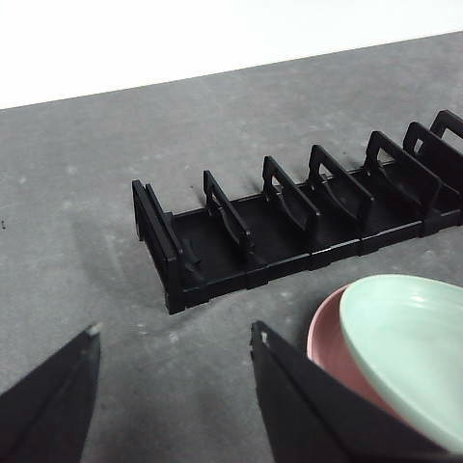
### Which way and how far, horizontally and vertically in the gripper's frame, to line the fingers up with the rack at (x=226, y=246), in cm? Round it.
right: 5 centimetres; down: 11 centimetres

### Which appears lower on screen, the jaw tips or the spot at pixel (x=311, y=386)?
the spot at pixel (x=311, y=386)

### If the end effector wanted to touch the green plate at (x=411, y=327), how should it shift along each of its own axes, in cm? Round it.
right: 20 centimetres; down: 14 centimetres; forward: 22 centimetres

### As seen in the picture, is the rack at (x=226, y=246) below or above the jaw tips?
above

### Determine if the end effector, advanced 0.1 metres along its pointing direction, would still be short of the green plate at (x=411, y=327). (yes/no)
yes

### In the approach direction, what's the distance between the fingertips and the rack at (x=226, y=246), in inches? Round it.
14 inches

